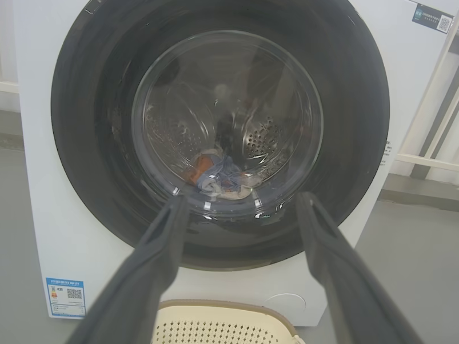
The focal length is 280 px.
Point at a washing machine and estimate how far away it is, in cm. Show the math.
Position in the image: (226, 67)
Opposite edges: (24, 138), (402, 138)
Size in pixels = 402 − 24 = 378 px
Physical size ≈ 57.2 cm
Distance = focal length × physical size / size in pixels = 280 × 57.2 / 378 = 42.4 cm
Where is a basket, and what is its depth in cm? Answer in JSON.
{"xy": [220, 332], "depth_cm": 54.5}
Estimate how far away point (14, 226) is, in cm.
75.9
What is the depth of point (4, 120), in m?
1.158
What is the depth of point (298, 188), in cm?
47.3
